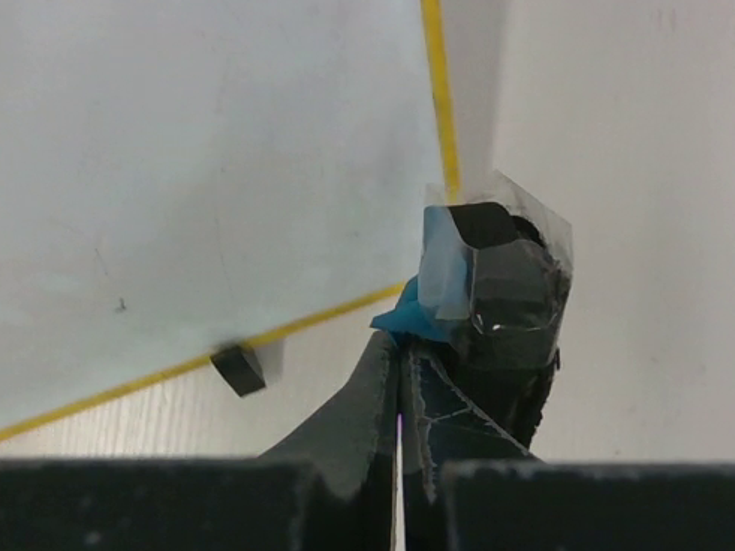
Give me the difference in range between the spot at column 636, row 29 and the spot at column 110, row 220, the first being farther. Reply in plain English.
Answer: The additional distance from the camera to the spot at column 636, row 29, beyond the spot at column 110, row 220, is 4.5 inches.
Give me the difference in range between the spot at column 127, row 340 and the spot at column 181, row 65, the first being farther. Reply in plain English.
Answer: The additional distance from the camera to the spot at column 127, row 340, beyond the spot at column 181, row 65, is 3.1 inches.
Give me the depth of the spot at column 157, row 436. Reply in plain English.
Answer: Seen from the camera, the spot at column 157, row 436 lies at a depth of 12.1 inches.
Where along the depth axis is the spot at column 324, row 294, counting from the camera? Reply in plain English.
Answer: In this image, the depth of the spot at column 324, row 294 is roughly 11.3 inches.
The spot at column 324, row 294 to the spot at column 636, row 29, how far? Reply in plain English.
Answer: The real-world distance between the spot at column 324, row 294 and the spot at column 636, row 29 is approximately 8.5 inches.
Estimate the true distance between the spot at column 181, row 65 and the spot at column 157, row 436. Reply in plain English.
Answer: Between the spot at column 181, row 65 and the spot at column 157, row 436, the distance is 7.3 inches.
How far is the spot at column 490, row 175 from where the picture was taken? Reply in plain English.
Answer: From the viewpoint of this photo, the spot at column 490, row 175 is 12.6 inches away.
